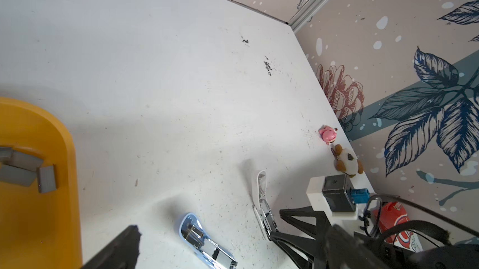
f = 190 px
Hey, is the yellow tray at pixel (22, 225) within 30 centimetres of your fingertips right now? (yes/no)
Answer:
yes
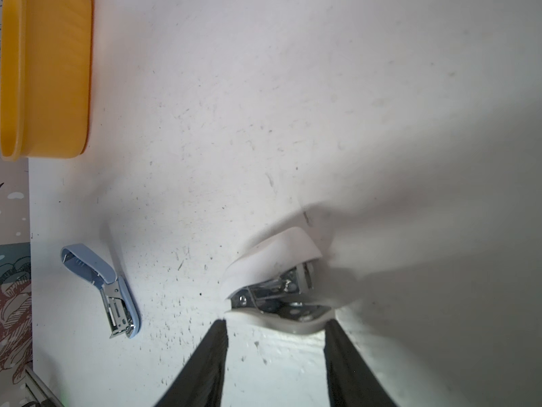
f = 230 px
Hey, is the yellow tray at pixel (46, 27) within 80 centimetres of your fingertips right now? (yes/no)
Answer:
yes
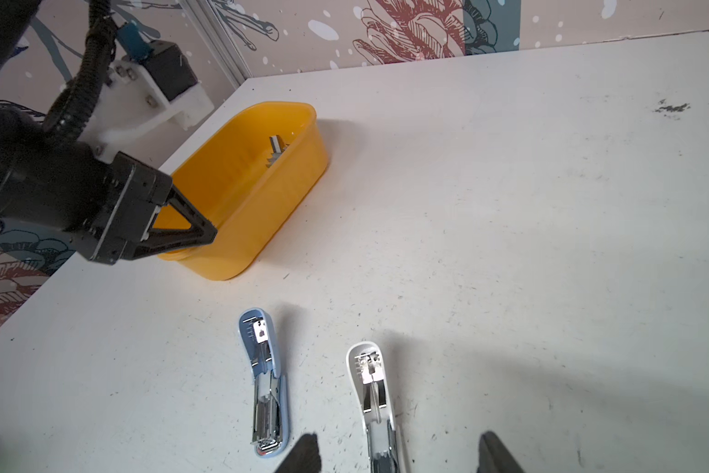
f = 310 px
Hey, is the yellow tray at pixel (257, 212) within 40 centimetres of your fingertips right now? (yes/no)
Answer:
yes
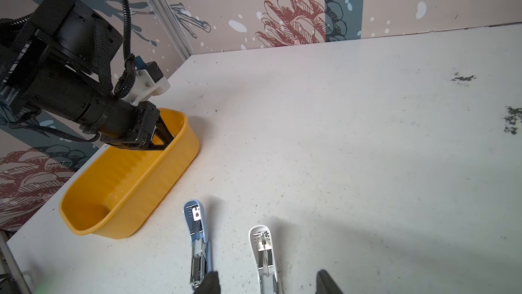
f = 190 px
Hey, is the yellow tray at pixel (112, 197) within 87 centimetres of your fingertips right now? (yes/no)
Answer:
yes
